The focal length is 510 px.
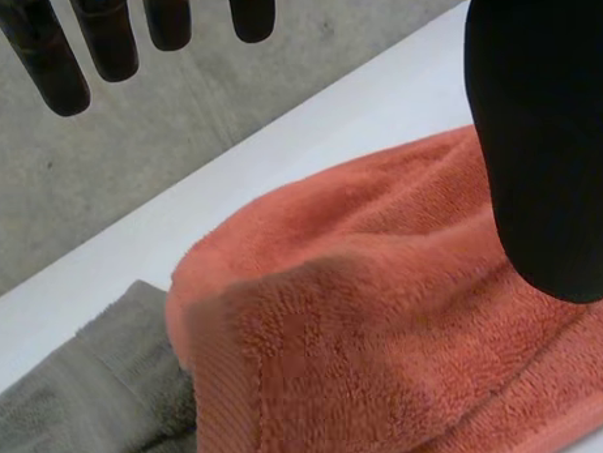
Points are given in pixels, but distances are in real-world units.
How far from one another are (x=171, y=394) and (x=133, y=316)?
0.13 meters

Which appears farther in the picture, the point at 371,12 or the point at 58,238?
the point at 371,12

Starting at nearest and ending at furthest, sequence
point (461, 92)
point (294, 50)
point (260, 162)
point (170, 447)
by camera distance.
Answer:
1. point (170, 447)
2. point (461, 92)
3. point (260, 162)
4. point (294, 50)

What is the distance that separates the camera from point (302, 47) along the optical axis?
71.9 cm

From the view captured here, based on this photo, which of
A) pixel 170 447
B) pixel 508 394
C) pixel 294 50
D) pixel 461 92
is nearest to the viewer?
pixel 508 394

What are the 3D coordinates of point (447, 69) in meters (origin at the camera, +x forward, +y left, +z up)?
(0.576, -0.161, 0.174)

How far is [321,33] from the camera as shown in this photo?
0.73 m

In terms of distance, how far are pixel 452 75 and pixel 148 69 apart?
1.164 ft

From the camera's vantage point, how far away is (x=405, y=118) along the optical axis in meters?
0.51

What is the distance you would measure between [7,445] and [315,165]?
1.100 feet

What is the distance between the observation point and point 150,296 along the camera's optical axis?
384mm

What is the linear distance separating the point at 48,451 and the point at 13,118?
424 mm

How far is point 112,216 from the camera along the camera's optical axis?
0.63 m

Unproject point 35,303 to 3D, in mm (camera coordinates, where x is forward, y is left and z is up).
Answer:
(506, 272, -79)

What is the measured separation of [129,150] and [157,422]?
44.6cm

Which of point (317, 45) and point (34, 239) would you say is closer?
point (34, 239)

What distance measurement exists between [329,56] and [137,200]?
1.133 ft

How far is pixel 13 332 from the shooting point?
468 millimetres

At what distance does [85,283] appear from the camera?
1.609ft

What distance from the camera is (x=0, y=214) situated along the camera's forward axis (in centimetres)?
55.8

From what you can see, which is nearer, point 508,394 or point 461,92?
point 508,394

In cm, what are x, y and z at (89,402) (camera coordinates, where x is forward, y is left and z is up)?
(29.3, 12.4, -10.3)

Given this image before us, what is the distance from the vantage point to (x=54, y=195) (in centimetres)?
58.4
